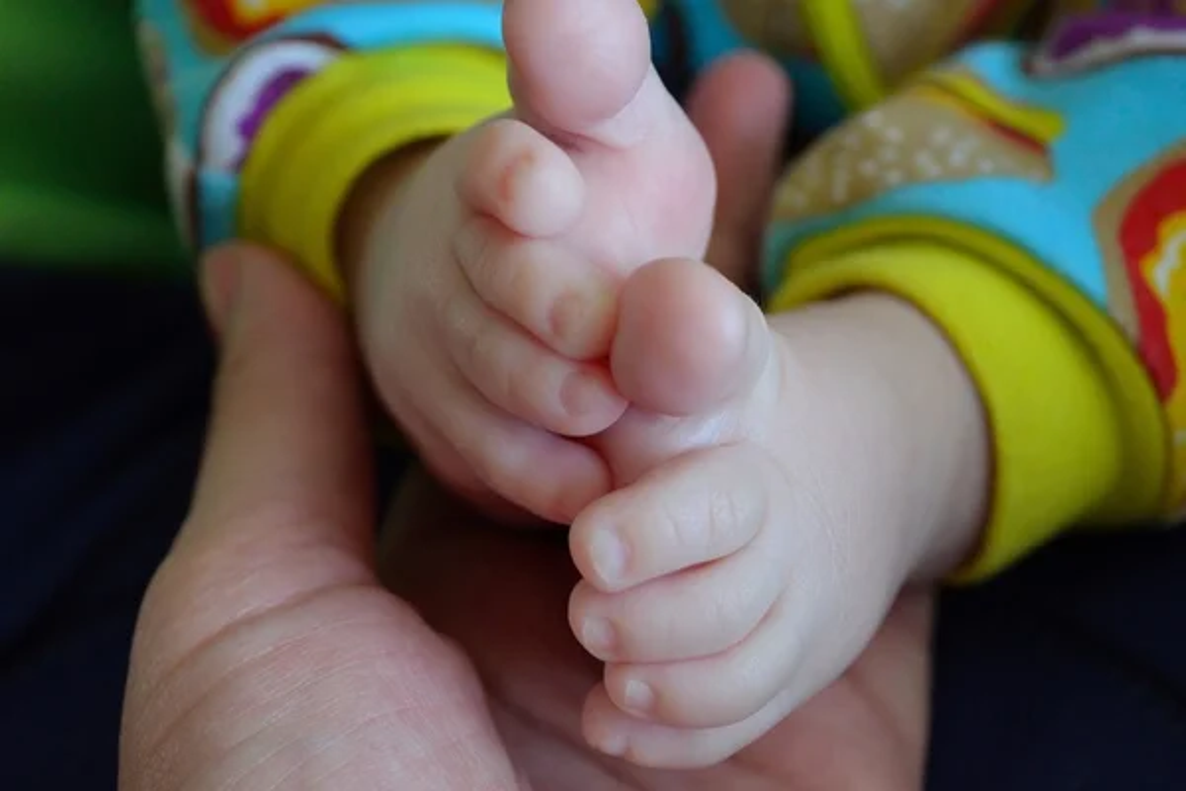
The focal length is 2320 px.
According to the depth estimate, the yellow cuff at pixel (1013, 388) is 30.7 centimeters from the camera.
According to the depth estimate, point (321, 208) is 34.0 centimeters from the camera.
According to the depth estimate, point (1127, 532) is 32.6 centimeters from the camera.
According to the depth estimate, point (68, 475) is 35.1 centimeters from the camera.
